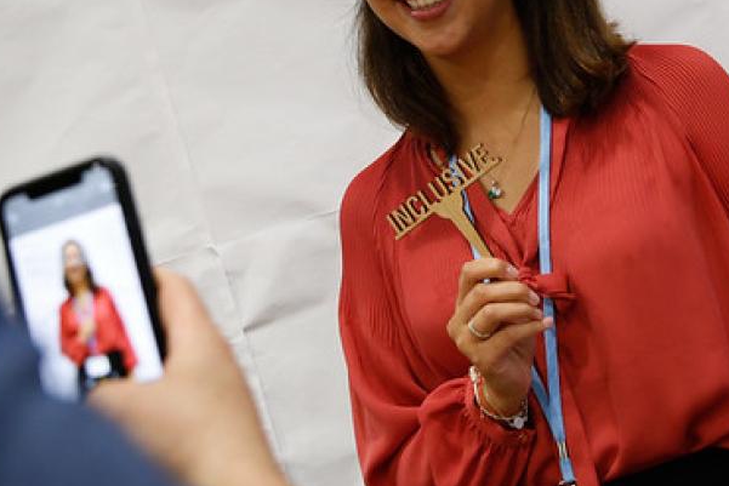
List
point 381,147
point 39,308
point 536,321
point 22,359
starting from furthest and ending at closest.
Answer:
point 381,147, point 536,321, point 39,308, point 22,359

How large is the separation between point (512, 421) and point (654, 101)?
0.43 meters

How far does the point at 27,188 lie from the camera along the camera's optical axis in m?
0.99

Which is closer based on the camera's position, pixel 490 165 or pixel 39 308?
pixel 39 308

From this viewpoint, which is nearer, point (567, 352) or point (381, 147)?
point (567, 352)

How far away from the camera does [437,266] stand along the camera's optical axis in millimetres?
1961

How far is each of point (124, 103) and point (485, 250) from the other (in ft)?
3.22

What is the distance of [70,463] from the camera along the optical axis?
1.26ft

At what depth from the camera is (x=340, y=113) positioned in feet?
8.36

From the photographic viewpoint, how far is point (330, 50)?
2547 millimetres

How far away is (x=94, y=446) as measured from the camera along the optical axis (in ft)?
1.29

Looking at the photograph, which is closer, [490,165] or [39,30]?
[490,165]

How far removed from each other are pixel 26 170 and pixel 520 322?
126 cm

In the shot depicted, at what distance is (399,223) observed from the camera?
6.56 ft

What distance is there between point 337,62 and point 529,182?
2.22ft

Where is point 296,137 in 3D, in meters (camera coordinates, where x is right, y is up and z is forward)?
(-0.11, 0.18, 2.57)

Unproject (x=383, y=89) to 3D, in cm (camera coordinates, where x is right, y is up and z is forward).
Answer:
(3, 21, 212)

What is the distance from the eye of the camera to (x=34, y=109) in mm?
2719

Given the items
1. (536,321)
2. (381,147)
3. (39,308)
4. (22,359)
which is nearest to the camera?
(22,359)

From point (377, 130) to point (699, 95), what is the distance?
74 centimetres

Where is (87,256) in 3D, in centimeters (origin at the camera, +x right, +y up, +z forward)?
(-17, -1, 94)

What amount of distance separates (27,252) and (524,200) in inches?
41.3

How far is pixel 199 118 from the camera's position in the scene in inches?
103
